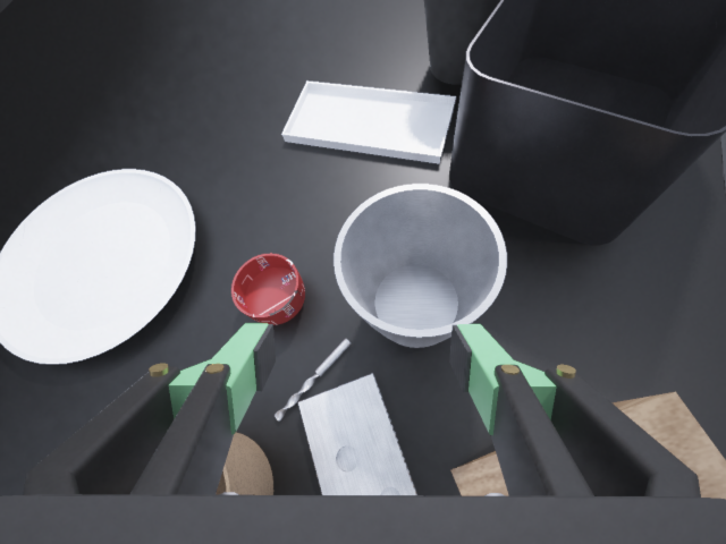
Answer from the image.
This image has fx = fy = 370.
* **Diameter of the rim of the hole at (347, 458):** 1.4cm
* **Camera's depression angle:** 65°
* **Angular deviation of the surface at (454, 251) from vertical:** 10°
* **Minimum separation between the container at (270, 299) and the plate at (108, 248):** 5.0cm
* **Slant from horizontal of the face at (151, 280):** 1°
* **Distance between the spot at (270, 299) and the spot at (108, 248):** 16.7cm
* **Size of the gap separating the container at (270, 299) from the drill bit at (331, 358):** 4.2cm
